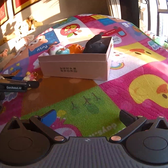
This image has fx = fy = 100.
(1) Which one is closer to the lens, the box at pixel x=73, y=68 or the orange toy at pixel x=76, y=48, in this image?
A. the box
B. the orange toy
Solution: A
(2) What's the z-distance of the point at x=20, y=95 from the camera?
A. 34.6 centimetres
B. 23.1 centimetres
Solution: B
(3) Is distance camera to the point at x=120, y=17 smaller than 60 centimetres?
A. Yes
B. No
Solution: B
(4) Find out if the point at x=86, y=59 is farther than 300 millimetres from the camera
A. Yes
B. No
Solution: B
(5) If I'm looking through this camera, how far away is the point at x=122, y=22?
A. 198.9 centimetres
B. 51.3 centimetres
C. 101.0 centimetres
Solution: B
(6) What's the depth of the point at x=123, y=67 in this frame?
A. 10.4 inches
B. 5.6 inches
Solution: A
